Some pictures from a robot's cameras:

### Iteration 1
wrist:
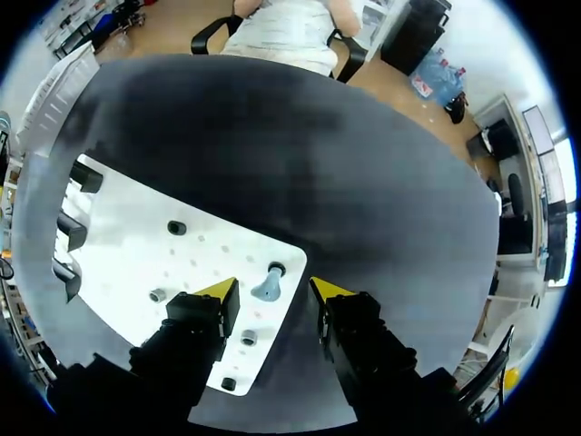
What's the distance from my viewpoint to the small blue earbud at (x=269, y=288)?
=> 104 mm.
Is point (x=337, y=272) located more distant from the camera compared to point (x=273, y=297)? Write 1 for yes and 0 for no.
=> 1
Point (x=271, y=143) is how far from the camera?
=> 157 mm.

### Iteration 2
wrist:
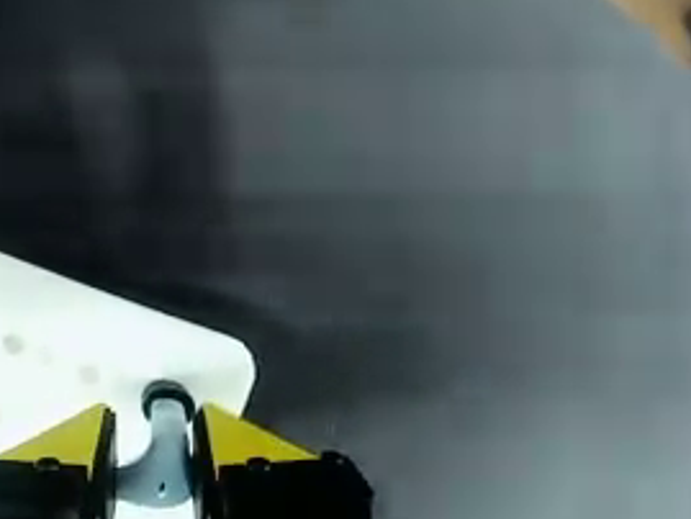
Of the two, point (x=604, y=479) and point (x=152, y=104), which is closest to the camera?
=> Point (x=152, y=104).
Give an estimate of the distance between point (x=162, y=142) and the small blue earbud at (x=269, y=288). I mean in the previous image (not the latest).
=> 161 mm.
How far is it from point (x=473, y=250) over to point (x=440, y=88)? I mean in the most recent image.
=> 52 mm.
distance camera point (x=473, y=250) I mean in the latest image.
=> 173 mm.
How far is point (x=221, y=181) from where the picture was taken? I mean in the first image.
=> 150 mm.
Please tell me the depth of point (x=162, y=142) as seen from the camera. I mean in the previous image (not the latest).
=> 151 mm.
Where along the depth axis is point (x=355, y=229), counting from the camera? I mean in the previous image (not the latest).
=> 152 mm.
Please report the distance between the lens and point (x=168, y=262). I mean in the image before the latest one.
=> 132 mm.
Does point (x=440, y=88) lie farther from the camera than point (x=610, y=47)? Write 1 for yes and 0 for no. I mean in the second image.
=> 0
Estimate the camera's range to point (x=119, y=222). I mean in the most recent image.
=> 129 mm.
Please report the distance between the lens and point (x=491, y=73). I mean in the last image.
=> 181 mm.
